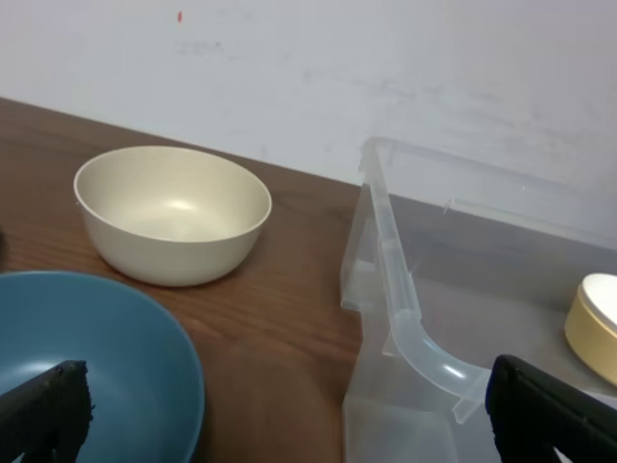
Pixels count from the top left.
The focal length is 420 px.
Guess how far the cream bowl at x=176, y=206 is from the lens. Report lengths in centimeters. about 43.9 cm
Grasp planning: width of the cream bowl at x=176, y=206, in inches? about 5.8 in
